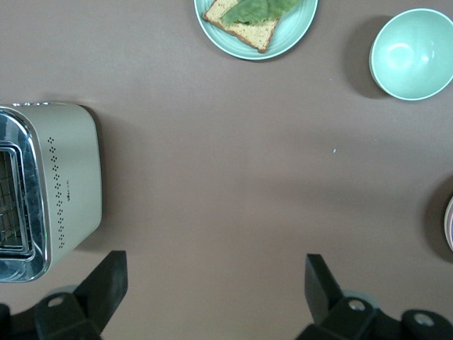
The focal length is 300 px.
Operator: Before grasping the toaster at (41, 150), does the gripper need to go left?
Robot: Yes
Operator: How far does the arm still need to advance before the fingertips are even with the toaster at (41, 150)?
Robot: 23.9 cm
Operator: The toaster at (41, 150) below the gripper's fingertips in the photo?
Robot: No
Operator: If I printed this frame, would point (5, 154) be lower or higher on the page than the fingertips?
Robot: Higher
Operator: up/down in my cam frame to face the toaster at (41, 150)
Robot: Up
